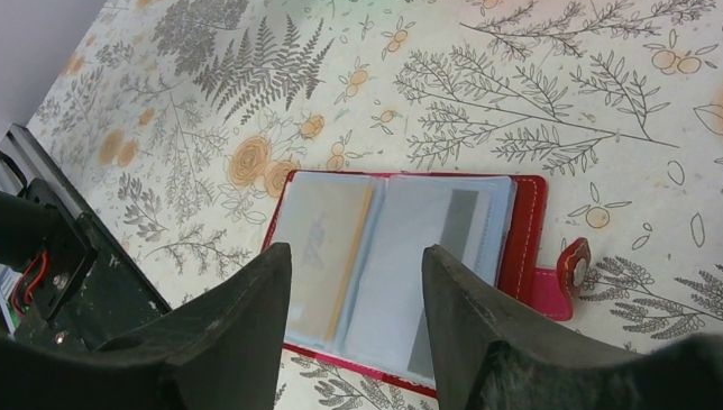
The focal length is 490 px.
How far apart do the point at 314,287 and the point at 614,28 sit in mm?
195

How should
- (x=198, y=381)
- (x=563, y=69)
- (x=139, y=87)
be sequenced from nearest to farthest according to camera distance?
(x=198, y=381) → (x=563, y=69) → (x=139, y=87)

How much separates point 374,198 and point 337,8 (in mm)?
172

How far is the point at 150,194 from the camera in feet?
1.32

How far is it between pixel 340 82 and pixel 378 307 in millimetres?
159

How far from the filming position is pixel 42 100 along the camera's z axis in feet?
2.22

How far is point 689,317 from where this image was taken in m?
0.17

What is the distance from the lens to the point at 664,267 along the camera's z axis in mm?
182

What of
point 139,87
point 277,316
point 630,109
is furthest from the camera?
point 139,87

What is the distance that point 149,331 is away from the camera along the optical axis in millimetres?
82

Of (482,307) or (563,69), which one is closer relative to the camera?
(482,307)

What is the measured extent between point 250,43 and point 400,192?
0.23 meters

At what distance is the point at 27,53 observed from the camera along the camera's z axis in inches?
25.37

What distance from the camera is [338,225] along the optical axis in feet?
0.86

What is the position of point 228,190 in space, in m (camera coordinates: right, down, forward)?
(-0.095, -0.010, 0.345)

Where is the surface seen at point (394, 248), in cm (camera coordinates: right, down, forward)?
(1.6, 2.1, 23.8)

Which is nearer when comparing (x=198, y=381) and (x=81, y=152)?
(x=198, y=381)

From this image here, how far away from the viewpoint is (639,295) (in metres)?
0.18

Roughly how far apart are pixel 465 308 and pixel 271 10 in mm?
371

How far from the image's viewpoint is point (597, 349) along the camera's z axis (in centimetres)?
7.2

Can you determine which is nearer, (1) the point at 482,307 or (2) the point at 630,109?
(1) the point at 482,307

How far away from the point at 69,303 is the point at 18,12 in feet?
1.47

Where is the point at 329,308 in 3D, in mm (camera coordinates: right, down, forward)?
(-16, 52, 248)
